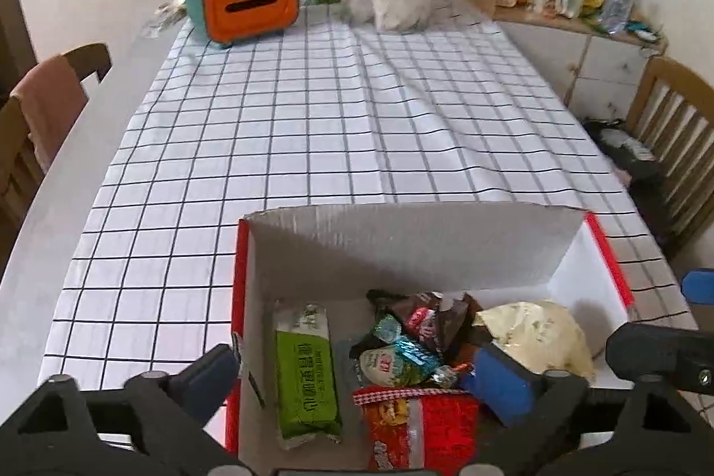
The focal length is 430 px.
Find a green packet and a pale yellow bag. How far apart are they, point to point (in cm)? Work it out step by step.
Green packet: pixel (307, 381), depth ≈ 31.0 cm
Pale yellow bag: pixel (539, 335), depth ≈ 24.9 cm
Difference across the image ≈ 15.8 cm
Depth difference = 31.0 − 24.9 = 6.1 cm
Straight-line distance = √(difference across the image² + depth difference²) = √(15.8² + 6.1²) = 16.9 cm
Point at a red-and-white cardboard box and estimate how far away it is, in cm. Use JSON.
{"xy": [406, 244], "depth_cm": 34.2}
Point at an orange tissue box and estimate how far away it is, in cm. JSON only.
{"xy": [252, 3], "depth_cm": 66.8}
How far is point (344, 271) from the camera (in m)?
0.358
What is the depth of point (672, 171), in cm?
97.5
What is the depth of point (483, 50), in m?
0.757
